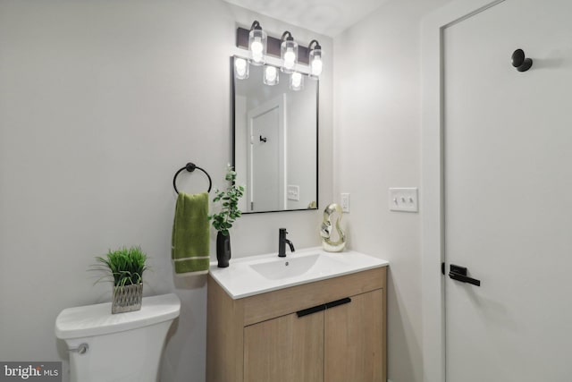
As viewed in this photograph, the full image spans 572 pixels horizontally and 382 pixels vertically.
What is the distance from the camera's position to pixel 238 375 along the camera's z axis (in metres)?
1.09

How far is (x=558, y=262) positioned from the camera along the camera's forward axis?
94 centimetres

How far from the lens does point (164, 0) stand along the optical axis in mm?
1402

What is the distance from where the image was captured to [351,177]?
181cm

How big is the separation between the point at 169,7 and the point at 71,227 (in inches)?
46.9

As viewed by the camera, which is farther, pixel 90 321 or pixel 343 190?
pixel 343 190

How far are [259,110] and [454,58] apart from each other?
103 centimetres

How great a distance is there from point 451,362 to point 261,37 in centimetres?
190

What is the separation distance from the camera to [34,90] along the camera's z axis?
1163 mm

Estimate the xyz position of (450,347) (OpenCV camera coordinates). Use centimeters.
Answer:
(76, 72, 125)

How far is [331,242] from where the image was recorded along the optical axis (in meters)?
1.78

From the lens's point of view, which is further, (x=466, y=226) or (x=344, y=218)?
(x=344, y=218)

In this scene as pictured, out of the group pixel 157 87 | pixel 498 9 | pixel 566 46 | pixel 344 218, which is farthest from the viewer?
pixel 344 218

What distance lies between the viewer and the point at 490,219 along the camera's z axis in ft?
3.69

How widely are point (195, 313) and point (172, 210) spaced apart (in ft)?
1.86

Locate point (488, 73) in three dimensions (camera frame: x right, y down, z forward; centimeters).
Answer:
(84, -48, 112)

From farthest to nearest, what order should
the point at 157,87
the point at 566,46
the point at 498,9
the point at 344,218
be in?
the point at 344,218, the point at 157,87, the point at 498,9, the point at 566,46

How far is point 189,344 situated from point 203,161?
99 cm

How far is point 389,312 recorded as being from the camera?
60.9 inches

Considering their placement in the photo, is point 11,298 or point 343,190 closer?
point 11,298

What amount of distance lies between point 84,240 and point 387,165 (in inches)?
62.3

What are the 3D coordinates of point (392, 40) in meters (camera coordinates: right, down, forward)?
(0.60, -0.85, 1.53)

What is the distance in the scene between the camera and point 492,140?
1113 mm
